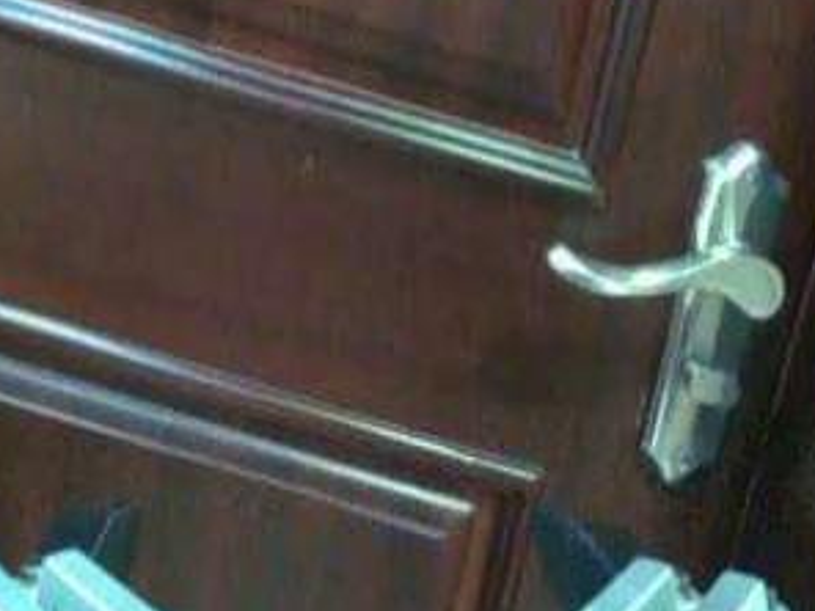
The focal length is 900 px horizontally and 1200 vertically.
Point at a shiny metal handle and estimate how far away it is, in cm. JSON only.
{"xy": [733, 273], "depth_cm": 44.0}
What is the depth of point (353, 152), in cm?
49.0
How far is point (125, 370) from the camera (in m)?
0.52
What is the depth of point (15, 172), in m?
0.51
